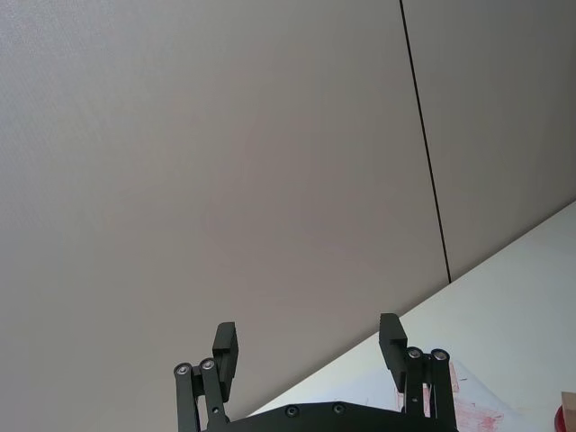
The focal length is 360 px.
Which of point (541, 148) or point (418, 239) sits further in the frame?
point (541, 148)

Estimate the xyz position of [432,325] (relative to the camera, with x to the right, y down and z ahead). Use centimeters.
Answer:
(18.5, 14.8, 45.6)

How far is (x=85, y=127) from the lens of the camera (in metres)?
0.306

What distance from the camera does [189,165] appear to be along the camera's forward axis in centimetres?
35.1

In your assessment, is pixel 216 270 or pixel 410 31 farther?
pixel 410 31

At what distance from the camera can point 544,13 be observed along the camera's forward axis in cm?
54.1

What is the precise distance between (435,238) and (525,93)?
27.7 centimetres

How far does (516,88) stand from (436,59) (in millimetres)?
174

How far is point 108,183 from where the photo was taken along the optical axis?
322 millimetres

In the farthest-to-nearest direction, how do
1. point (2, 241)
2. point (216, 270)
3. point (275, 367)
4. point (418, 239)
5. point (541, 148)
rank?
point (541, 148)
point (418, 239)
point (275, 367)
point (216, 270)
point (2, 241)

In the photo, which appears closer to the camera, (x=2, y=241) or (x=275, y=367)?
(x=2, y=241)

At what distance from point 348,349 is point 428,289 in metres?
0.158

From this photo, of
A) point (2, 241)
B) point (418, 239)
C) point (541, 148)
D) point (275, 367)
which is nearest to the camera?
point (2, 241)

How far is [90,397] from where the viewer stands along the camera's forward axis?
1.130 ft

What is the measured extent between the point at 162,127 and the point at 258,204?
12.6 centimetres

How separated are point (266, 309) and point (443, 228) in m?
0.293

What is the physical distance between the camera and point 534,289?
1.525ft

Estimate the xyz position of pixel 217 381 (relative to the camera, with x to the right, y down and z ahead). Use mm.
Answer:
(-31, 73, 152)

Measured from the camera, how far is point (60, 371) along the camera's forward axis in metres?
0.330

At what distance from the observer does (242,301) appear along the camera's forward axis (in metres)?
0.401

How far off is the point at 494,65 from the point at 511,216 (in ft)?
0.817

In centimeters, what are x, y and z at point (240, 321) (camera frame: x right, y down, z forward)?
(-5.6, 12.7, 40.4)

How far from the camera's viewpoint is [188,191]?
355mm
